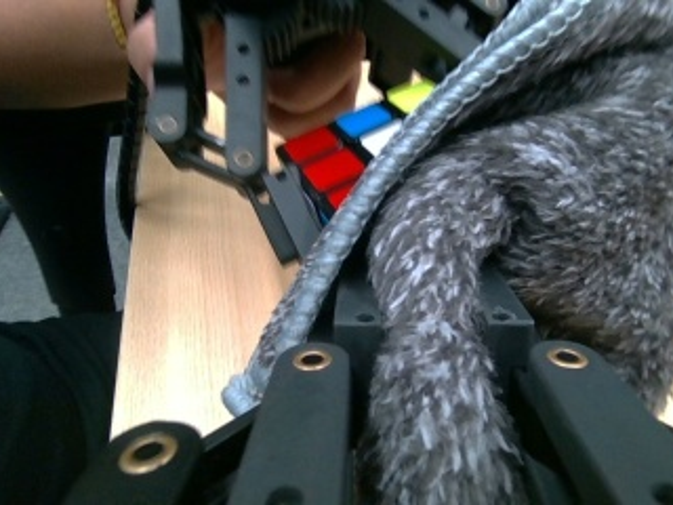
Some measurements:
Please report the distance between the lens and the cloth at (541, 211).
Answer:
81 millimetres
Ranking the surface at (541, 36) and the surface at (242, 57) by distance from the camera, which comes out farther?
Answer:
the surface at (242, 57)
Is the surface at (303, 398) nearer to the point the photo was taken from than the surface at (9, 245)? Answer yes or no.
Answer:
yes
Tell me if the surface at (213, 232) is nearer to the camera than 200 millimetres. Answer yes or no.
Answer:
no
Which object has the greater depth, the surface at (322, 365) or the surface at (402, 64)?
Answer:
the surface at (402, 64)
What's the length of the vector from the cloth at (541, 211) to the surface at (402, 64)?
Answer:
99 millimetres
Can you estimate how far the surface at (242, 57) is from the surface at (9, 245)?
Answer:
1289 millimetres
